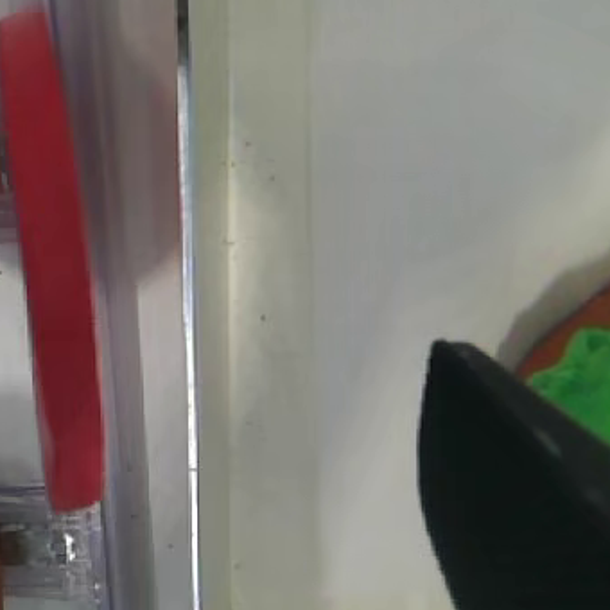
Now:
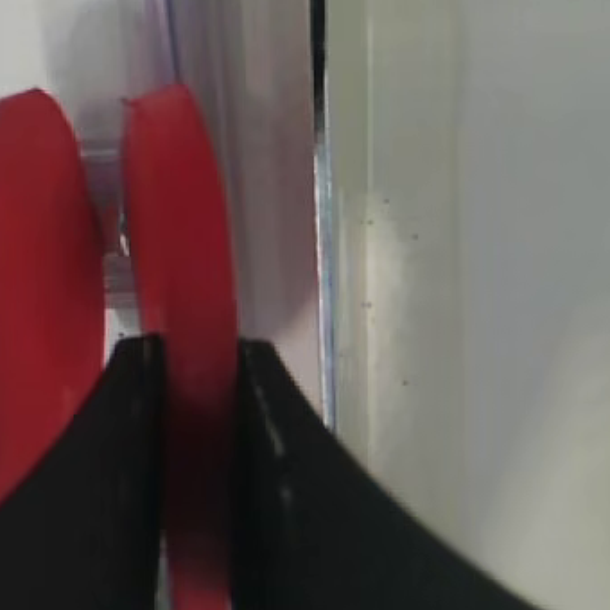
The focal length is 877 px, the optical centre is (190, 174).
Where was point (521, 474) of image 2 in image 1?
[365, 402]
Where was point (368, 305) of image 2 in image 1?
[230, 244]
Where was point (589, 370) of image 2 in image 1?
[422, 303]
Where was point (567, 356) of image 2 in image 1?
[404, 290]
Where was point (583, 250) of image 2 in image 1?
[416, 192]
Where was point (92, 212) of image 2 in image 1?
out of view
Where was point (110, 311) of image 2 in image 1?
out of view
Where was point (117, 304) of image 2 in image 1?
out of view
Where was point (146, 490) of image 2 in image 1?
on the gripper
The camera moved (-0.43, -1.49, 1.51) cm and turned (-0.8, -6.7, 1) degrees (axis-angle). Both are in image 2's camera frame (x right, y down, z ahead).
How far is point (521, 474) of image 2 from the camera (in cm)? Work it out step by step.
Same point in image 1: (365, 402)
Lens distortion: small
With the camera's turn undone = (365, 402) rotated by (0.8, 6.7, -1) degrees = (478, 392)
Parallax in y = 392 − 474 = -82 px
Pixels from centre = 392 − 174 = 218 px
Depth = (focal length × move down − pixels from centre × move ahead) / parallax = (877 × (-1.49) − 218 × 1.51) / (-82) = (-1306.73 − 329.18) / (-82) = -1635.91 / (-82) = 20.0 cm
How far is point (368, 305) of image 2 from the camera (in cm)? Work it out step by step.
Same point in image 1: (230, 244)
Lens distortion: small
With the camera's turn undone = (230, 244) rotated by (0.8, 6.7, -1) degrees = (335, 231)
Parallax in y = 231 − 305 = -74 px
Pixels from centre = 231 − 174 = 57 px
Depth = (focal length × move down − pixels from centre × move ahead) / parallax = (877 × (-1.49) − 57 × 1.51) / (-74) = (-1306.73 − 86.07) / (-74) = -1392.8 / (-74) = 18.8 cm
